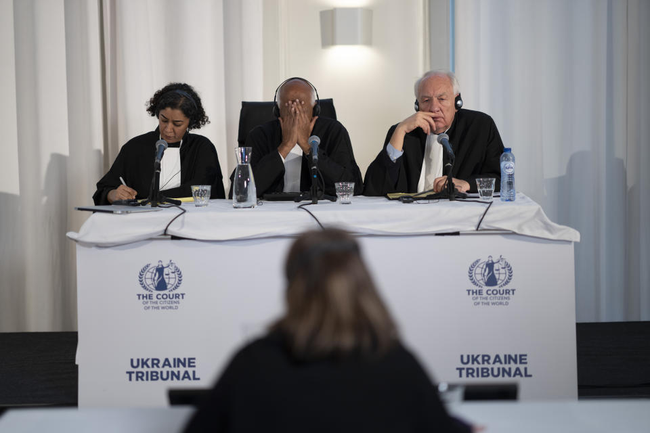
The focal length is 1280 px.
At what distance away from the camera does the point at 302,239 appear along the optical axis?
190cm

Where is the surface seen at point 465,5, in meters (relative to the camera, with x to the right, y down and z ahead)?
(0.97, -1.46, 8.82)

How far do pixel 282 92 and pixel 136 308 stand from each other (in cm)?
210

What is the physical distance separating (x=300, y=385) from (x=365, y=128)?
25.4 ft

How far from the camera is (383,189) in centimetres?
682

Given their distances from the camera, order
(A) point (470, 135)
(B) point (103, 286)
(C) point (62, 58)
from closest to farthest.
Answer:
1. (B) point (103, 286)
2. (A) point (470, 135)
3. (C) point (62, 58)

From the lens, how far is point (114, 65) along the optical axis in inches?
351

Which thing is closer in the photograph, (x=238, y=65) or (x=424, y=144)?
(x=424, y=144)

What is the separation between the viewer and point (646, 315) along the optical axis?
891cm

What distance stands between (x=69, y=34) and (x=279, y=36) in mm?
1556

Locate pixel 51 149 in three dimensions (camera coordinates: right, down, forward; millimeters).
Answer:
(-1841, -450, 8609)

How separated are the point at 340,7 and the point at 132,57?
5.10ft

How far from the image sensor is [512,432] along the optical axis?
7.18 ft

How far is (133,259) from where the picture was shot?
16.8 ft

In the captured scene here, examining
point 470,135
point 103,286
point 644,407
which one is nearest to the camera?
point 644,407

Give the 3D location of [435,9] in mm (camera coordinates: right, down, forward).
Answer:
(795, -1500, 9234)

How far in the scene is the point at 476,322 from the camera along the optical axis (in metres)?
5.12

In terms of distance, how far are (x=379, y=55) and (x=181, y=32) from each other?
4.86 ft

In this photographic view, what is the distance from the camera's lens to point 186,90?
761cm

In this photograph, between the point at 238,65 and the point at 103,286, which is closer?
the point at 103,286

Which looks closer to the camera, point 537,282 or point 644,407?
point 644,407

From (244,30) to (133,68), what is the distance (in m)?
0.82

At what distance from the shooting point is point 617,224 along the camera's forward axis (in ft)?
29.1
